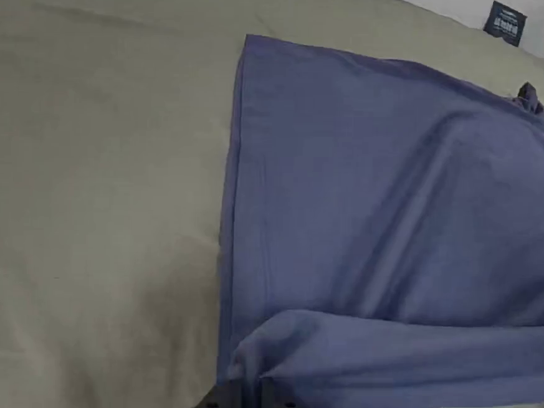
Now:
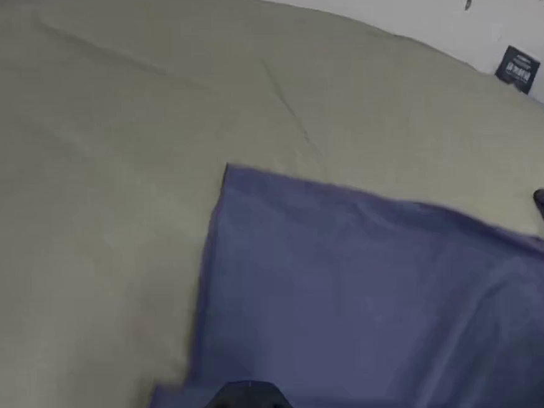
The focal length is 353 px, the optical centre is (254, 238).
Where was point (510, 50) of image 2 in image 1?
[496, 6]
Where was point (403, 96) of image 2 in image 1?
[392, 41]
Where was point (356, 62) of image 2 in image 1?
[344, 16]
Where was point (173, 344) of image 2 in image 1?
[195, 230]
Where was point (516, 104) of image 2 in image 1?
[505, 53]
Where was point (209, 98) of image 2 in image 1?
[208, 44]
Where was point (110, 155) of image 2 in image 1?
[121, 90]
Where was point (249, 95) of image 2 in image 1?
[246, 41]
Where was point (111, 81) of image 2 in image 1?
[115, 38]
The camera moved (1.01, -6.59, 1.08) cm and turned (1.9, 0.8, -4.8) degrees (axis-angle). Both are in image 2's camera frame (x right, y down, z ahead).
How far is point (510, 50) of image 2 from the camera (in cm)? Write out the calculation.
Same point in image 1: (496, 6)
Lens distortion: too large to triangulate
Depth by eye ≈ 90.2 cm
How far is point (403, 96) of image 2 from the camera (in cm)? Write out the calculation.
Same point in image 1: (392, 41)
Lens distortion: too large to triangulate
Depth by eye ≈ 52.0 cm
